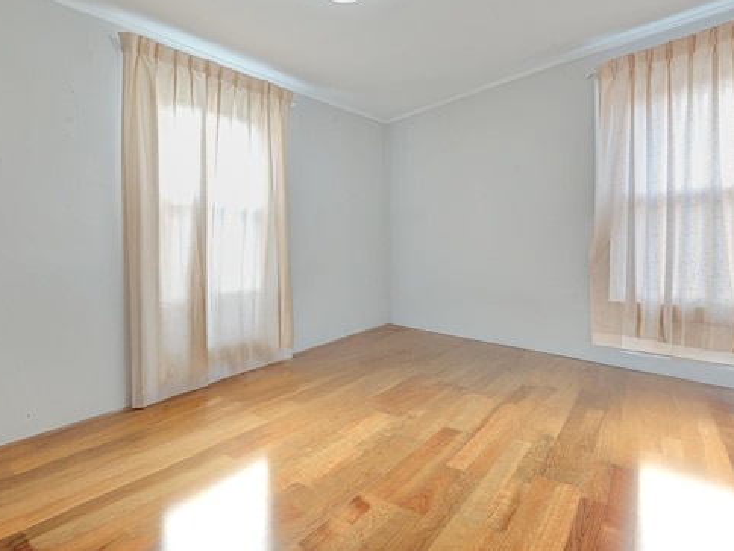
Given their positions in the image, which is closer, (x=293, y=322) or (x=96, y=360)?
(x=96, y=360)

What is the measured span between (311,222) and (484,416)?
7.27 feet

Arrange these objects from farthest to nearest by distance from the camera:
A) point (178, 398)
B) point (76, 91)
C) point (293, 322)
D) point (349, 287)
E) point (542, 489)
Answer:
1. point (349, 287)
2. point (293, 322)
3. point (178, 398)
4. point (76, 91)
5. point (542, 489)

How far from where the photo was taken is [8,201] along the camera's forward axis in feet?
5.88

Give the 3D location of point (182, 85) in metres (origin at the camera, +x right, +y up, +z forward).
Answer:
(-1.20, 1.23, 2.33)

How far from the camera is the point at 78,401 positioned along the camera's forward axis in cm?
204

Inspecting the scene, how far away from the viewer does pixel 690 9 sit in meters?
2.26

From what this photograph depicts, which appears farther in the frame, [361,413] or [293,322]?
[293,322]

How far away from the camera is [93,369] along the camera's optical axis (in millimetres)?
2089

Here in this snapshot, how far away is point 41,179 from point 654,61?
377 centimetres

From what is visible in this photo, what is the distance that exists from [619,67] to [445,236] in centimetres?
188

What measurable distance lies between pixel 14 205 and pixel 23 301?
486 millimetres

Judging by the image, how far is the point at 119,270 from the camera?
218 centimetres

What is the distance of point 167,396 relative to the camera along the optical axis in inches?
91.9

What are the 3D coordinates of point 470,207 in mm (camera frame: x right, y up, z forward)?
(1018, 671, 3535)

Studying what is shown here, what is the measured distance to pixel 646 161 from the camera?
8.07ft

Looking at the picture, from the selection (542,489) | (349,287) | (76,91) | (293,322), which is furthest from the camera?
(349,287)

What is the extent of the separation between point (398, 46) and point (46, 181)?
233cm

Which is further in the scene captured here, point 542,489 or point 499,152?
point 499,152

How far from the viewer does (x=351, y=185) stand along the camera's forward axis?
377 cm

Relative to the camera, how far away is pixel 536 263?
3.15m

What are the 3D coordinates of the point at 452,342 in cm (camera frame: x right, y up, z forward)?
(84, -65, 357)

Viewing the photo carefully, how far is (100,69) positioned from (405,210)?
2.84 metres
